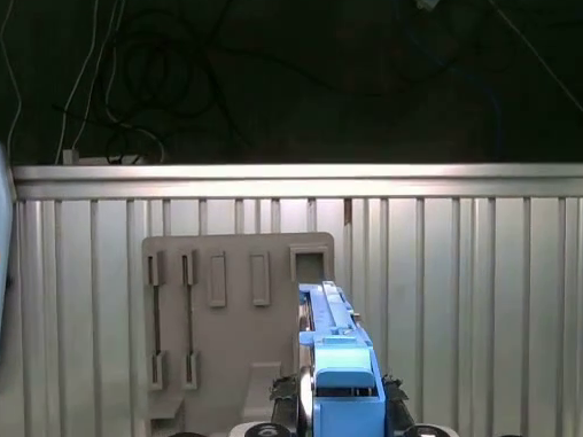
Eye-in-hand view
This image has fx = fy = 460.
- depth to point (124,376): 503 millimeters
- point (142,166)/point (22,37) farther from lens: point (22,37)
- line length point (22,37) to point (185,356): 1310 millimeters
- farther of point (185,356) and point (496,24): point (496,24)
